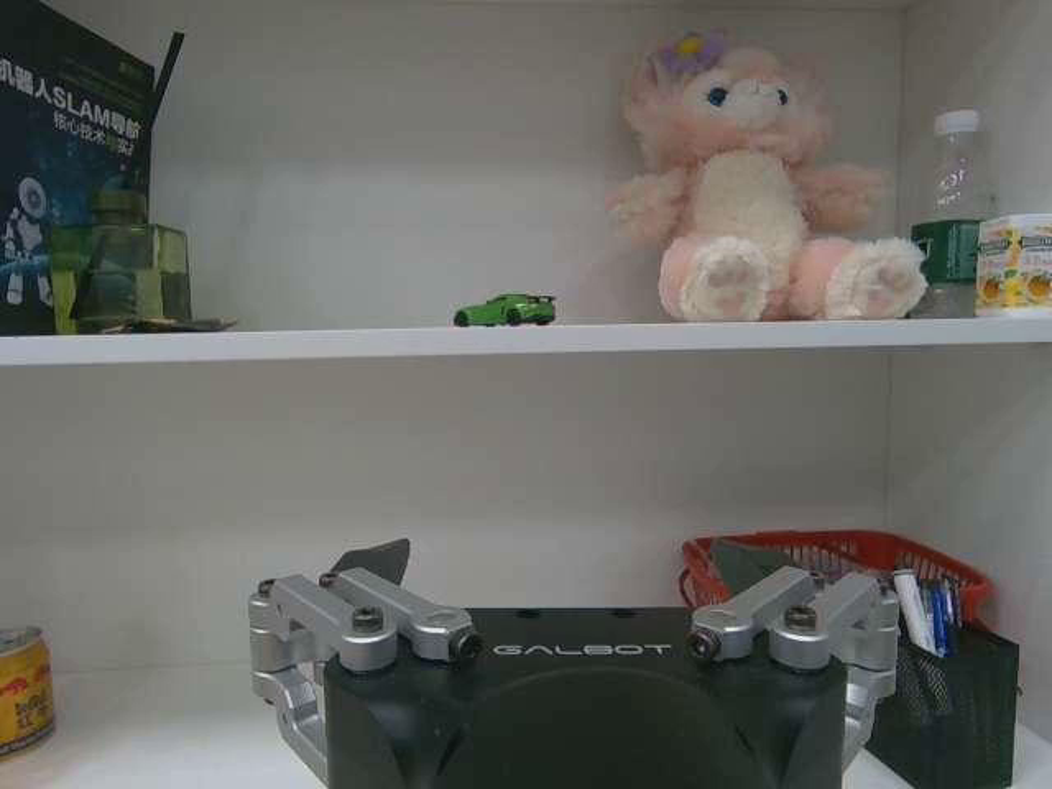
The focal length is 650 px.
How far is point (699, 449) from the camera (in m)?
0.707
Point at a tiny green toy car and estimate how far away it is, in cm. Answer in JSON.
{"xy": [505, 309], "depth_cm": 47.1}
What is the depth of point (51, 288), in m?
0.513
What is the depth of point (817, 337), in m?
0.458
